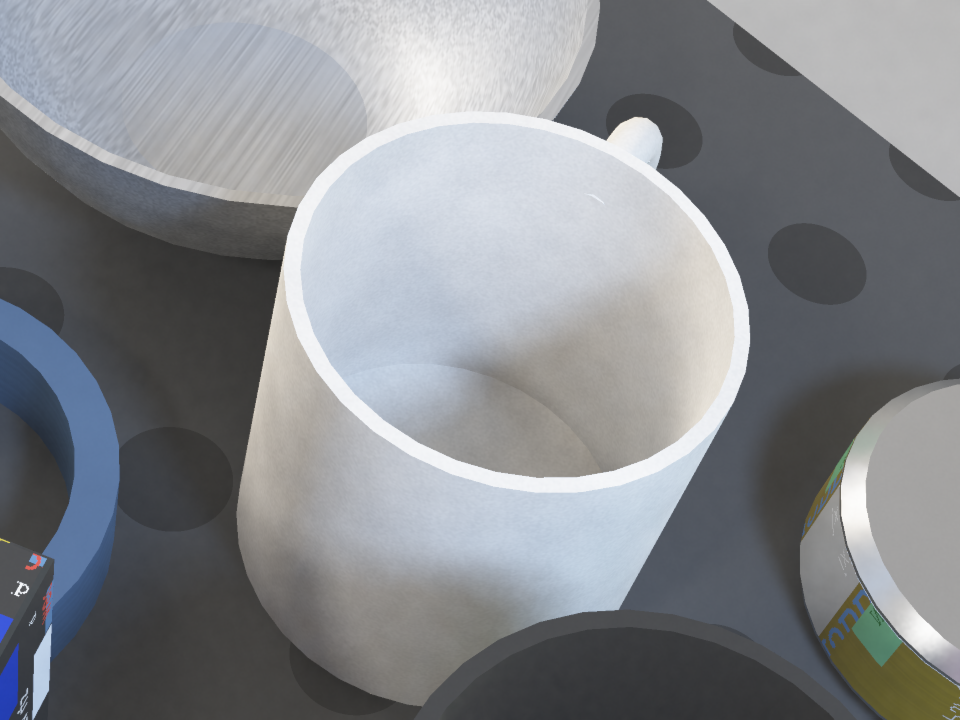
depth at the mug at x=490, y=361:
43 cm
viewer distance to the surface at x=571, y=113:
50 cm
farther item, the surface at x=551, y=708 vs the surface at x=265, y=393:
The surface at x=265, y=393
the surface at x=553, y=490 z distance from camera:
32 cm
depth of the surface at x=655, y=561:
42 cm
